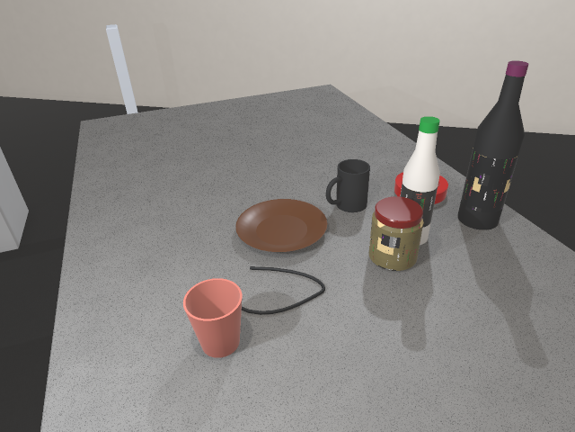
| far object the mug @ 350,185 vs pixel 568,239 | pixel 568,239 |
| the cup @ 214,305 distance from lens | 62.3 cm |
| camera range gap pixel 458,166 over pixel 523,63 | 182.4 cm |
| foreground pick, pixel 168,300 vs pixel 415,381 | pixel 415,381 |
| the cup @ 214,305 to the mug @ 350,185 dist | 37.7 cm |
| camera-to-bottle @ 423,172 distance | 71.1 cm |
